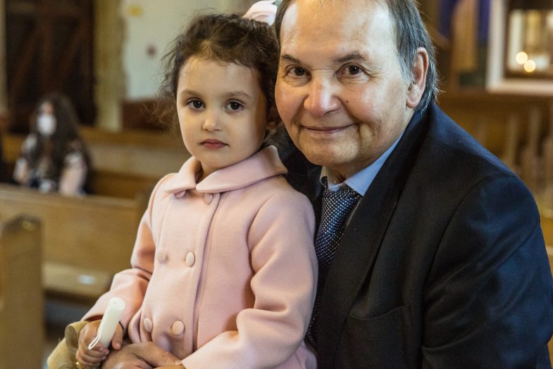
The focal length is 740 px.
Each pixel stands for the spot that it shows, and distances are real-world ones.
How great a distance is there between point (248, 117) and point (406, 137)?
301 mm

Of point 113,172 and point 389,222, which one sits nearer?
point 389,222

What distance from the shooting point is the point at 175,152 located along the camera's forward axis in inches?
215

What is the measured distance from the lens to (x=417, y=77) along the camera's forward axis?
1.33m

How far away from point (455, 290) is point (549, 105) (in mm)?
8403

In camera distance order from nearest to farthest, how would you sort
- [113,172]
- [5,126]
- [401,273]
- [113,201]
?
1. [401,273]
2. [113,201]
3. [113,172]
4. [5,126]

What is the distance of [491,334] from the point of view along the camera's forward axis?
1.18 meters

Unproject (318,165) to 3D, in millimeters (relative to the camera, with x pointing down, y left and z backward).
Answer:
(-40, -90, -1578)

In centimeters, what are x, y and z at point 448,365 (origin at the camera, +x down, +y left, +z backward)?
(29, -28, -121)

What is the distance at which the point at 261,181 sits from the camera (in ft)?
4.82

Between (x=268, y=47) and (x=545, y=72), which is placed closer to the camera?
(x=268, y=47)

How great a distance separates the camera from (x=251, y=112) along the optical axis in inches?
56.0

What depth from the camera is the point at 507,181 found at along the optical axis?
1.22 m

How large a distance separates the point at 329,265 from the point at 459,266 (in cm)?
30

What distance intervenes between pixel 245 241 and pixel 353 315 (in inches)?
10.1

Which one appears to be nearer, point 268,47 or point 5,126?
point 268,47

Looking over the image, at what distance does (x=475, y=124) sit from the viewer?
25.6 ft

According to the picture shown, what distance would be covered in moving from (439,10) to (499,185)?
517 inches

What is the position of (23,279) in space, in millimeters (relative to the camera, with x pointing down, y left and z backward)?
(407, 1087, -3238)

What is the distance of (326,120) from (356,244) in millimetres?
237

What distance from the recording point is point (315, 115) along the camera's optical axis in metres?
1.26

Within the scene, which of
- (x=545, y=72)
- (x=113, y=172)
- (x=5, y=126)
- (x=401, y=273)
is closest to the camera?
(x=401, y=273)

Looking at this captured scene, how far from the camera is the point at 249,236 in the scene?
1.42 meters
